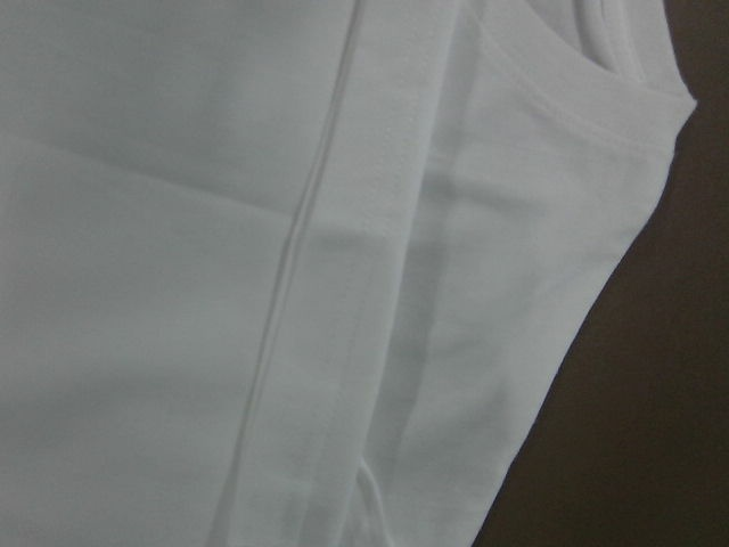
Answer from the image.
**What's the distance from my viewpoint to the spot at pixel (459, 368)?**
About 18.2 cm from the camera.

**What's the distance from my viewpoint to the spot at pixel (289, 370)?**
About 16.9 cm from the camera.

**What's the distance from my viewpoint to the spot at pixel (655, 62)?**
About 20.2 cm from the camera.

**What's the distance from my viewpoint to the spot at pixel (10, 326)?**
About 15.6 cm from the camera.

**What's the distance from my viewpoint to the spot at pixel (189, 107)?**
About 16.9 cm from the camera.

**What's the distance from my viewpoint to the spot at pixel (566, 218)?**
About 19.3 cm from the camera.

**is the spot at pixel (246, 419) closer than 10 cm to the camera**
No

